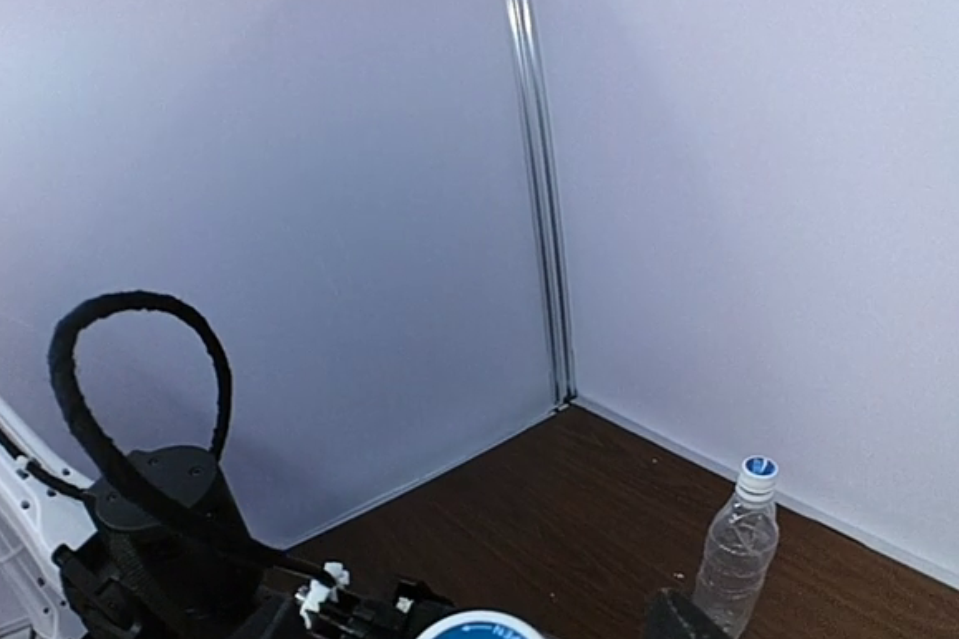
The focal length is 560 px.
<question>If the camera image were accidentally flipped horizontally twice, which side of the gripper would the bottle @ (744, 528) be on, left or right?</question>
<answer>Right</answer>
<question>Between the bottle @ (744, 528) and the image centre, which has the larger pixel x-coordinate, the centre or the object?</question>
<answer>The object</answer>
